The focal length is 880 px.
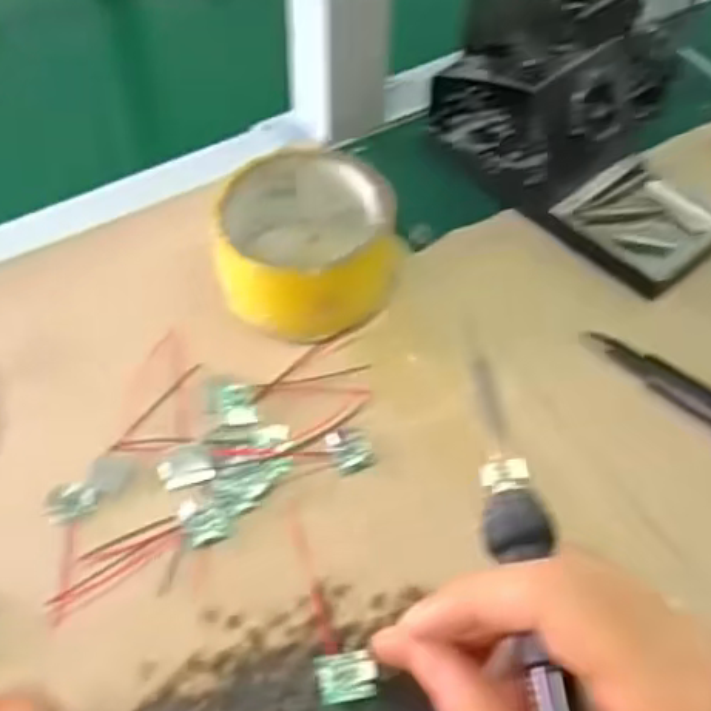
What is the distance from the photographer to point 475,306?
0.449 meters

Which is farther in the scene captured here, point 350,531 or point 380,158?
point 380,158

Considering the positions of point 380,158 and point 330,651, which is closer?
point 330,651

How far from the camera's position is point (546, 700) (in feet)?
0.828

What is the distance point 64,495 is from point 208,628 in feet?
0.290

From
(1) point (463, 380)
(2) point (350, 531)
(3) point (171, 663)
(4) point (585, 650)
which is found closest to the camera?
(4) point (585, 650)

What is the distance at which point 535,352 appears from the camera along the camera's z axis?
1.409 feet

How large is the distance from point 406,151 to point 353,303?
0.141m

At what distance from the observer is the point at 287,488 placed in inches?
14.89

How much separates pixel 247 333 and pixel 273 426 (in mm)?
55

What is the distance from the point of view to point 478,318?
17.45 inches

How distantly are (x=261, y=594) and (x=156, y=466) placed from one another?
7.6 cm

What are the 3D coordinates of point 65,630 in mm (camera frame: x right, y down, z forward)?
(-112, 106, 330)

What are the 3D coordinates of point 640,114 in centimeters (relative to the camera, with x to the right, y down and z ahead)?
(16.5, -14.0, 53.5)

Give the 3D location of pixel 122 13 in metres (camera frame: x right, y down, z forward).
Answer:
(-0.236, -0.347, 0.895)

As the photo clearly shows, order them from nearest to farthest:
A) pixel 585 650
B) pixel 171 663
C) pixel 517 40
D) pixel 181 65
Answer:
pixel 585 650 < pixel 171 663 < pixel 517 40 < pixel 181 65

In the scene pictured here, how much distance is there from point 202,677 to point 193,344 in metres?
0.157

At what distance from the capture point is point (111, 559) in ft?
1.157

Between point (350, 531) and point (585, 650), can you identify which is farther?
point (350, 531)

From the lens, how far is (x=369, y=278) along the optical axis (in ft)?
1.431

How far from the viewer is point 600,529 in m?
0.379

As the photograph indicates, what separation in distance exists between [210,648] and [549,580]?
15.1 centimetres

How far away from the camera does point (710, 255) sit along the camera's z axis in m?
0.469
